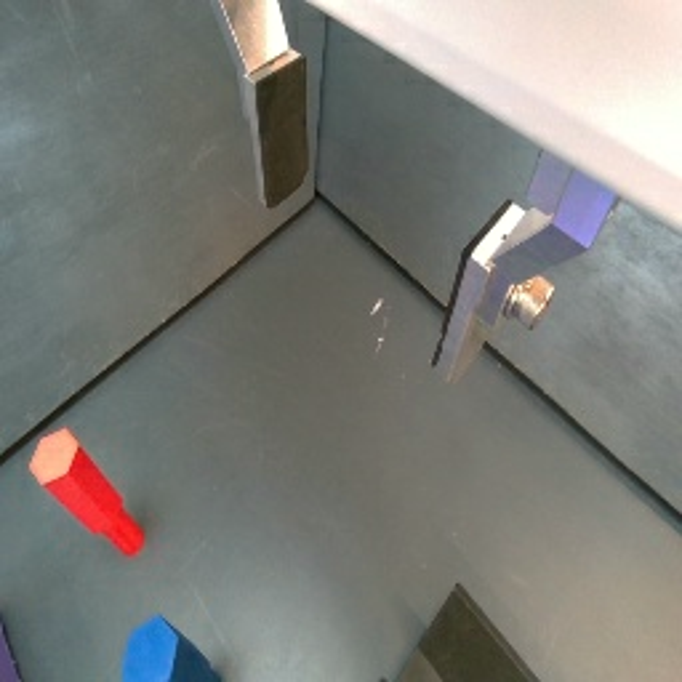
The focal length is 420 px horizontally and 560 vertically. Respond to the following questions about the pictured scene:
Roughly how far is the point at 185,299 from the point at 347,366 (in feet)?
0.492

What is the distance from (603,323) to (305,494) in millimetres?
235

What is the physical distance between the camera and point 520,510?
29.1cm

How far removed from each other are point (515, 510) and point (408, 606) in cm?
9.2

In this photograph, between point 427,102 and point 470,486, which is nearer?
point 470,486

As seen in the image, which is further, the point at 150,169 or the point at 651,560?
the point at 150,169

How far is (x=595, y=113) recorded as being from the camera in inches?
2.43

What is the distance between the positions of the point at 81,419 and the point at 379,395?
235 millimetres

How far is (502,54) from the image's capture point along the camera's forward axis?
68mm

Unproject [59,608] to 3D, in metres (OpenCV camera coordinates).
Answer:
(-0.173, 0.126, 0.262)

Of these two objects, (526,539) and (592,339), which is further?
(592,339)

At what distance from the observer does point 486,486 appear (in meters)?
0.300

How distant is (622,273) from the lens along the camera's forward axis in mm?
290

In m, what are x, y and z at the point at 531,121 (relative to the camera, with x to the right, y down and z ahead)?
(0.033, -0.027, 0.068)

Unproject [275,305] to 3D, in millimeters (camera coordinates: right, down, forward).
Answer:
(-52, -26, 377)

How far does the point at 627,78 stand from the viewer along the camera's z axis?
60 millimetres

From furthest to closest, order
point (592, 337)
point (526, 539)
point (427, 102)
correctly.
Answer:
point (427, 102), point (592, 337), point (526, 539)

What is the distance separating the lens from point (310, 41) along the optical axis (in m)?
0.436

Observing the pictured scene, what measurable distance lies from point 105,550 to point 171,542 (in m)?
0.045

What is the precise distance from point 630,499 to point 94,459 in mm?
390

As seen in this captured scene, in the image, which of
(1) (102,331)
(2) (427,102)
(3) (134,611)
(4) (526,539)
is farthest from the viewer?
(2) (427,102)

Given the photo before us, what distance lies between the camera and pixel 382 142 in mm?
392

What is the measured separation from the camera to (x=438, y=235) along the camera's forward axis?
0.368 m
